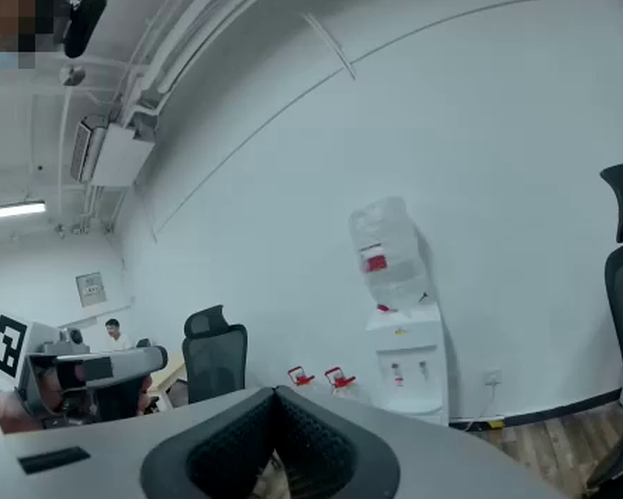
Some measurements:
Between the spot at pixel 349,359 and the spot at pixel 191,203, the one that comes first in depth is the spot at pixel 349,359.
The 3D distance between the spot at pixel 191,203 and the spot at pixel 304,204 comes to 1.18 metres.
Along the camera's viewing axis, the spot at pixel 431,186 is 0.96 metres out.
The range from the camera to the spot at pixel 303,252 is 1.29 metres.
Measured from the camera, the farther of the spot at pixel 342,267 and the spot at pixel 376,204 is the spot at pixel 342,267.
